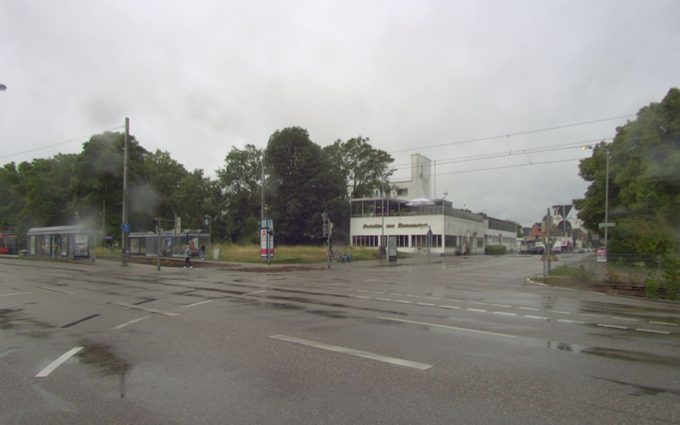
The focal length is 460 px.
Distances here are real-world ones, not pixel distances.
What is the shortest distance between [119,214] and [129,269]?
47.5 meters

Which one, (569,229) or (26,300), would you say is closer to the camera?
(26,300)

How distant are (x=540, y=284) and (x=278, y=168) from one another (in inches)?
1886

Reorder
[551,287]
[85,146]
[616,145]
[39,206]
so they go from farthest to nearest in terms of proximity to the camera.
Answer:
[39,206] > [85,146] > [616,145] > [551,287]

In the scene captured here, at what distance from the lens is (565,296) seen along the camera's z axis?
51.5 ft

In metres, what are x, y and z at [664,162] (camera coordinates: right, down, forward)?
(31.79, -4.70, 47.91)

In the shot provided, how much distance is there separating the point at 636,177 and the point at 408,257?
2233 centimetres

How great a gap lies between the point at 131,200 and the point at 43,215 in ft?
55.1

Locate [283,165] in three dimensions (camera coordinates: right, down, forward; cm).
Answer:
(-805, -643, 6428)

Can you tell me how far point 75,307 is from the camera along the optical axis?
10340 millimetres

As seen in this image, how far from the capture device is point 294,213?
61.9 meters

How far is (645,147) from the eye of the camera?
46205mm

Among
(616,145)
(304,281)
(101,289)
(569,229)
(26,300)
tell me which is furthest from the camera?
(616,145)

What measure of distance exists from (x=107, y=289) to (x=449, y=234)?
4805 cm

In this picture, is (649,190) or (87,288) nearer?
(87,288)

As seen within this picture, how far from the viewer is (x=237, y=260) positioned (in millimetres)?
41502

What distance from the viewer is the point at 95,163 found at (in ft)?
220

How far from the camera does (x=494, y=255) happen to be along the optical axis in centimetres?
7954

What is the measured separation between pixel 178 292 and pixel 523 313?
10503mm

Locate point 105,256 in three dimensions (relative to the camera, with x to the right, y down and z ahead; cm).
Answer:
(-3088, 551, 5773)

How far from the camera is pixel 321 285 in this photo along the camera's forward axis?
18479 mm

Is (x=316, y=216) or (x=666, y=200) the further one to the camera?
(x=316, y=216)

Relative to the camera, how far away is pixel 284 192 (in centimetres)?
6616
